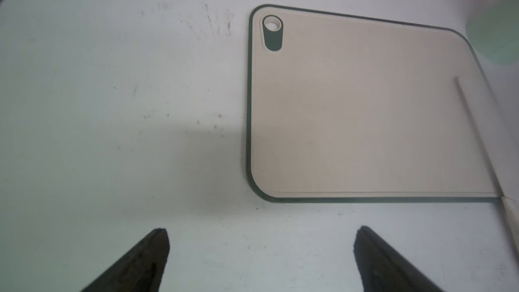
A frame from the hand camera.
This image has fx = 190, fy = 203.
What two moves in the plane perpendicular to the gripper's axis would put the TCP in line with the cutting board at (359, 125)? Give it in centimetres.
right: 13.0 and down: 3.0
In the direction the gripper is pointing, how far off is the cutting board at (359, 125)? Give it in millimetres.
173
